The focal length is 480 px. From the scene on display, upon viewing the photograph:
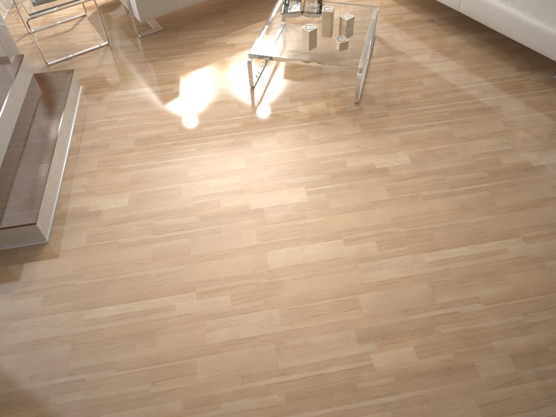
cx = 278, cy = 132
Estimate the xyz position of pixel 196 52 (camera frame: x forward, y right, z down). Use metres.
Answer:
(3.38, -0.58, -0.57)

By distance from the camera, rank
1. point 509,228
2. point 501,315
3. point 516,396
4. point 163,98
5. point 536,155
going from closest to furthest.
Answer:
point 516,396 < point 501,315 < point 509,228 < point 536,155 < point 163,98

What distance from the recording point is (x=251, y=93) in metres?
3.03

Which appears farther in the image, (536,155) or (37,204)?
(536,155)

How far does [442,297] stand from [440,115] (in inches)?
46.0

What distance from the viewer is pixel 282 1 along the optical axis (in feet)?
11.0

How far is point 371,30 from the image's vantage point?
304 cm

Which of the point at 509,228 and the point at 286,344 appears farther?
the point at 509,228

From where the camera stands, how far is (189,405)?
1744 mm

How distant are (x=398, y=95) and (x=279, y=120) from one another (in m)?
0.77

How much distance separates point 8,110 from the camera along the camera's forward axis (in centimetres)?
262

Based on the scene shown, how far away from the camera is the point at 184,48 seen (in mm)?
3430

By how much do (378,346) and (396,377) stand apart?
124mm

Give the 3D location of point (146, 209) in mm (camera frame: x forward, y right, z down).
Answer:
(2400, -665, 388)

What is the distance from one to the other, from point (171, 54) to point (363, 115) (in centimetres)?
145

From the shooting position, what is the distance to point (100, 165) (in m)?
2.63

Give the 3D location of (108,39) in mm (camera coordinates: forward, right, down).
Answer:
(3480, -1242, -677)

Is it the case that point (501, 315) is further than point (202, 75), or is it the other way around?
point (202, 75)

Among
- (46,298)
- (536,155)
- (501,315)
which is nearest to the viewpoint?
(501,315)

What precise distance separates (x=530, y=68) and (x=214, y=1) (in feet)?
7.87

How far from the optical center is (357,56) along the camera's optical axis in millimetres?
2849

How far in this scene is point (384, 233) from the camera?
7.36 feet

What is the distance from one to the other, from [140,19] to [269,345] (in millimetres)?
2354
